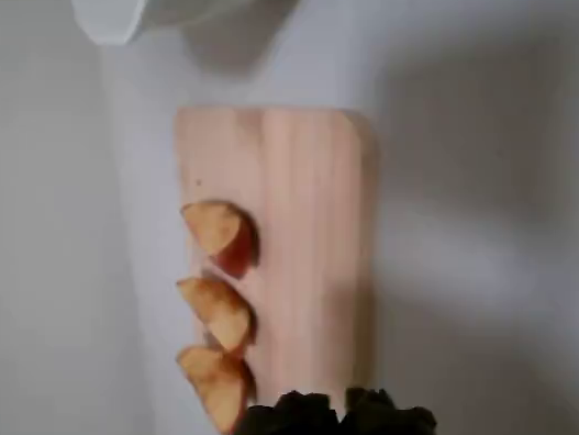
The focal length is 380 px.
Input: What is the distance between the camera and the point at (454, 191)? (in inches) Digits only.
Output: 2.8
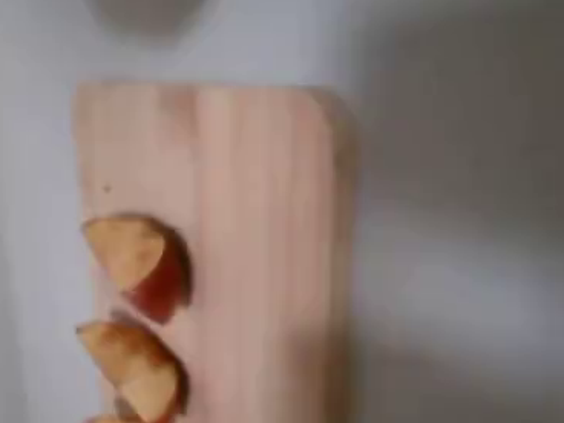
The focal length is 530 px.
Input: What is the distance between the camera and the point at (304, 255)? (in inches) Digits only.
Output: 3.4
